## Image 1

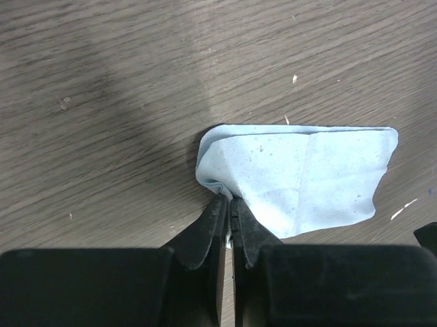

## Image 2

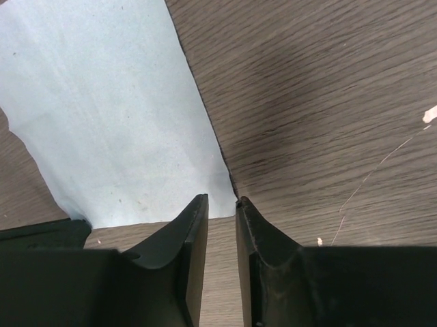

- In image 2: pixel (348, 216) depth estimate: 6in.
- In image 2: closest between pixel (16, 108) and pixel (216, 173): Pixel (216, 173).
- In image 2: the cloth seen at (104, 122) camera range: 7in.
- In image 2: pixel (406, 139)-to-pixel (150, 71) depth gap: 1in.
